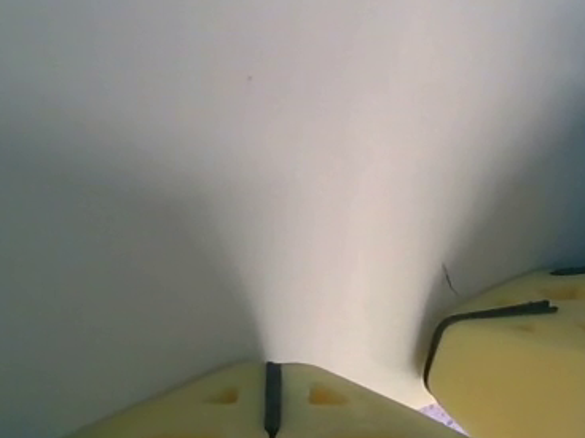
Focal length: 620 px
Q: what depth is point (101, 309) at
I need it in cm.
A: about 7.5 centimeters
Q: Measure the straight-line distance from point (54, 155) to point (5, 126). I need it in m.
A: about 0.006 meters
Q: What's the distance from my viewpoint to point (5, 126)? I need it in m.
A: about 0.064 meters
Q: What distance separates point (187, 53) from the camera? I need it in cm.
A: about 7.7 centimeters
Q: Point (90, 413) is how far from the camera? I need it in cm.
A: about 7.7 centimeters
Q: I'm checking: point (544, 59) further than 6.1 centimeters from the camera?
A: yep
